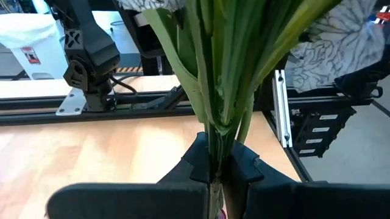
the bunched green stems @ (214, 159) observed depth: 3.3 inches
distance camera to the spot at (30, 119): 16.1 inches
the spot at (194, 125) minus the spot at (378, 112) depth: -46.4 inches
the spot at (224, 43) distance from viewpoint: 2.4 inches
